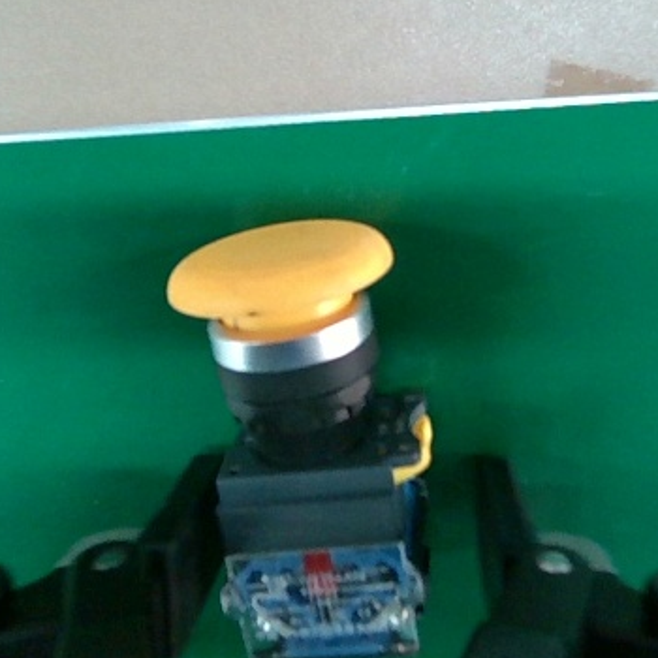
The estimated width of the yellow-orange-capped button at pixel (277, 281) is 0.039 m.
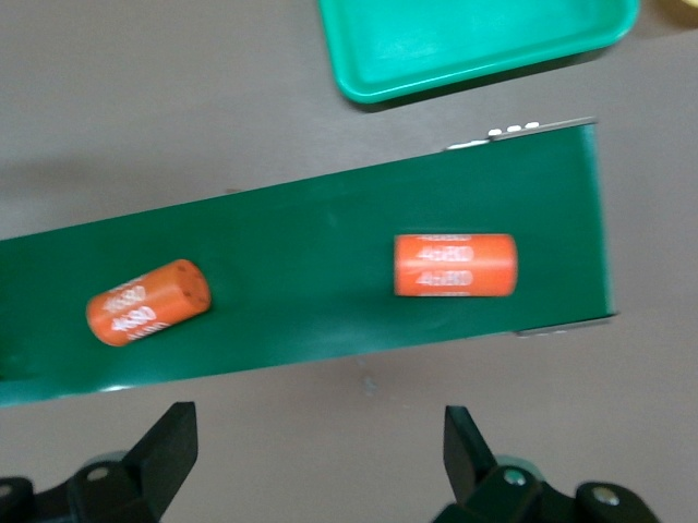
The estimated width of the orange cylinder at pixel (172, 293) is 0.045 m.
